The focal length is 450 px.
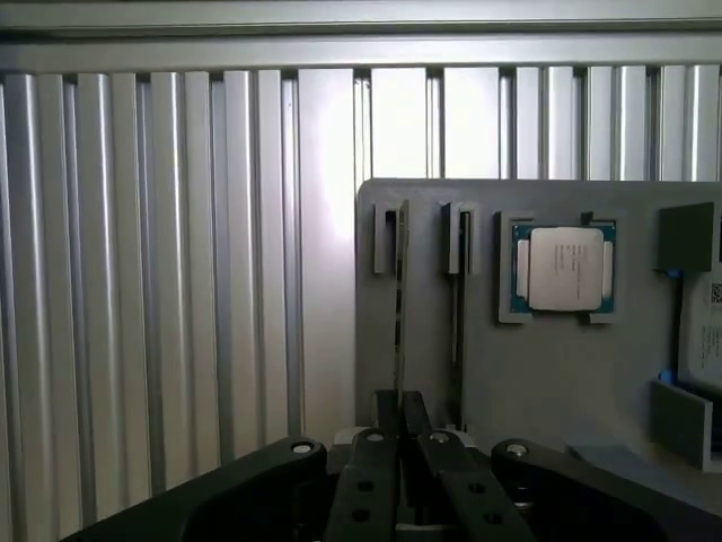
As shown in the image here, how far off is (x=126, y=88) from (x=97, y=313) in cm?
12.5

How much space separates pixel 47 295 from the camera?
24.5cm

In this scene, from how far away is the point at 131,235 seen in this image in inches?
9.59

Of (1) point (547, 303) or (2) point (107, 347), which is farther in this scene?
(2) point (107, 347)

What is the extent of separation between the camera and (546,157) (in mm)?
242

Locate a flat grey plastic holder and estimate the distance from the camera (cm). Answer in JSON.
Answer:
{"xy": [542, 383], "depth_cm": 23.9}

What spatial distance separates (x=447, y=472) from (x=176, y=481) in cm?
21.2

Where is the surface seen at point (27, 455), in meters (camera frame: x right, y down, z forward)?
(-0.187, 0.101, 0.247)

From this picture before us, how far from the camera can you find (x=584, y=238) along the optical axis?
222 millimetres

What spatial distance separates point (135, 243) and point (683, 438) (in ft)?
0.98

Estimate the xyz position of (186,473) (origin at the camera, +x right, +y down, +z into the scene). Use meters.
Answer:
(-0.097, 0.111, 0.247)

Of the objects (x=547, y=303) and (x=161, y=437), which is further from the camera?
(x=161, y=437)

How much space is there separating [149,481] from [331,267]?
0.16 metres

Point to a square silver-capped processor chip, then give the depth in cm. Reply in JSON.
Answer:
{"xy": [562, 269], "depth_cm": 22.3}

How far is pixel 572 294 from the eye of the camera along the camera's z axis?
22.4 cm

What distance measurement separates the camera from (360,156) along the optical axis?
0.24 metres

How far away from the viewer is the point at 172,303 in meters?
0.24

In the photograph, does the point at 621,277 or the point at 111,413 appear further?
the point at 111,413

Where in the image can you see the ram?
(398,306)

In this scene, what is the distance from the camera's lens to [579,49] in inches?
9.45
